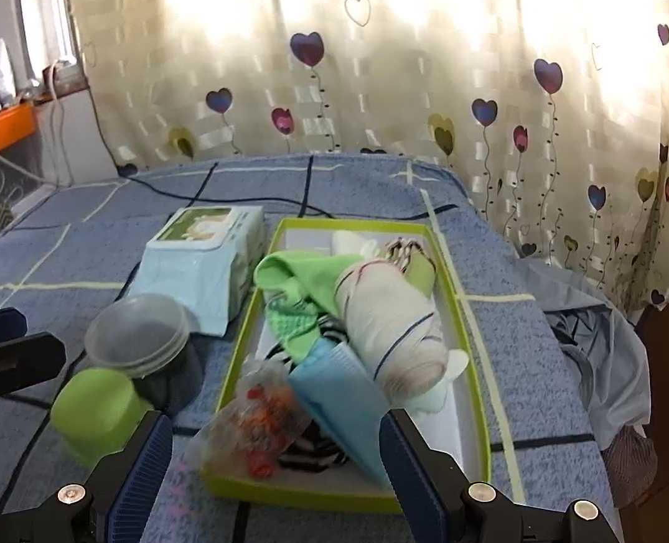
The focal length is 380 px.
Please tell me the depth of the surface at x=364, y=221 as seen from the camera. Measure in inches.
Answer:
Around 15.5 in
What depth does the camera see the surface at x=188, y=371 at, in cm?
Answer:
Around 23.1 cm
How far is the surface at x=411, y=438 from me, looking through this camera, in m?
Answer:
Around 0.095 m
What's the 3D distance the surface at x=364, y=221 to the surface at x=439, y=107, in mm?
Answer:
Around 362 mm
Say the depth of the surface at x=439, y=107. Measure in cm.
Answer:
Around 61.5 cm
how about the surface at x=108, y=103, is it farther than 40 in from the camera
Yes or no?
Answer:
No
